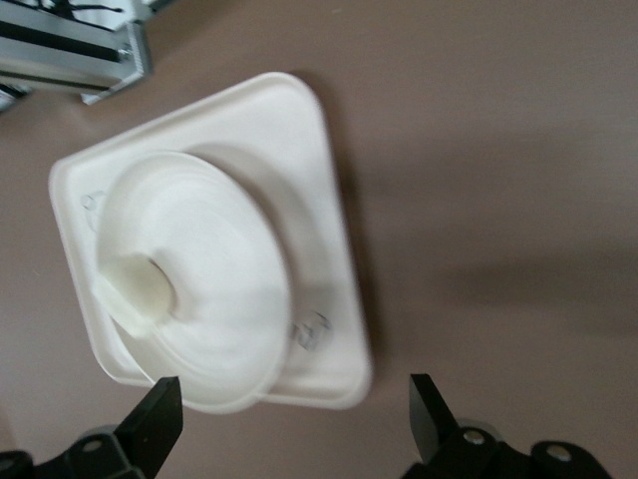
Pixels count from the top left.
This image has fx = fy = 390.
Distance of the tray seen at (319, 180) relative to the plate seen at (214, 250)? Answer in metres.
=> 0.108 meters.
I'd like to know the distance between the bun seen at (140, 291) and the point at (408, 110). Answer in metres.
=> 0.242 meters.
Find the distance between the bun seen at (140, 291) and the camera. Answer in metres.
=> 0.306 meters.
